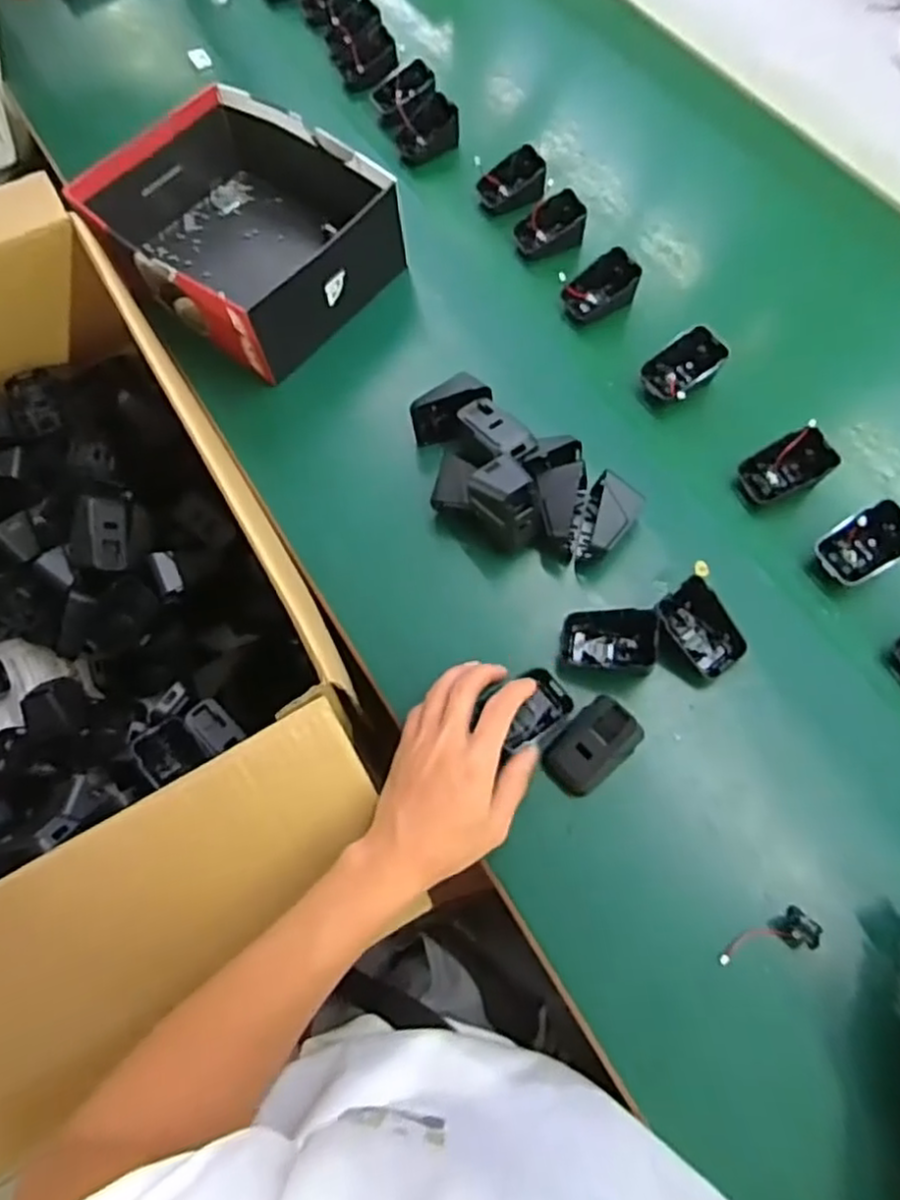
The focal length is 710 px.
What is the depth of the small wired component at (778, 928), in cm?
43.7
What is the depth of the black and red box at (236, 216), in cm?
65.7
